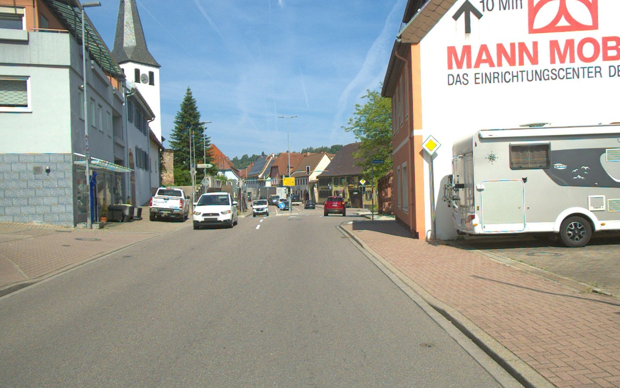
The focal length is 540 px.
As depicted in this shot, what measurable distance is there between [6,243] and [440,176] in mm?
12488

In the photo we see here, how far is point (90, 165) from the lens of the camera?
20.7m

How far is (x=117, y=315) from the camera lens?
6.99 m

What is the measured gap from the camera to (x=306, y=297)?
8001 millimetres

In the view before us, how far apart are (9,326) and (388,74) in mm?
16006

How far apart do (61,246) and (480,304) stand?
12.4 m

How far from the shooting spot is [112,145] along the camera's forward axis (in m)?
29.8

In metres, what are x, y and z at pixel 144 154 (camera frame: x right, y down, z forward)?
(-13.31, -3.00, 43.46)

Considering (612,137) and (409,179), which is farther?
(409,179)

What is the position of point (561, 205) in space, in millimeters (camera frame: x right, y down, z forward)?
(6171, 269, 13179)

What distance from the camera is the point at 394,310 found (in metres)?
7.04

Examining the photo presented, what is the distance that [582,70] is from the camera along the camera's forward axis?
52.1 ft

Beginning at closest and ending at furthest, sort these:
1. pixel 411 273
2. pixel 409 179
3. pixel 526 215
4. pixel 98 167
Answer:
pixel 411 273 < pixel 526 215 < pixel 409 179 < pixel 98 167

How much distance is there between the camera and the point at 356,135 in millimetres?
41319

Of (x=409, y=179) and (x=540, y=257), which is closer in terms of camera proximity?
(x=540, y=257)

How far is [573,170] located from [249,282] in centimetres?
871

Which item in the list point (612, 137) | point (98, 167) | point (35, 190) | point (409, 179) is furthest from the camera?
point (98, 167)

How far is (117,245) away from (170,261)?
4.75 metres

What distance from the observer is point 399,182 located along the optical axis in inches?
907

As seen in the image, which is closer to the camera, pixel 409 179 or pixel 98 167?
pixel 409 179

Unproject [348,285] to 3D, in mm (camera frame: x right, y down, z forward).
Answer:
(631, 1450, 8920)

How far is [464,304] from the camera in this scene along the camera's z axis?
22.8 ft

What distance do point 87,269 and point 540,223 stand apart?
1065cm
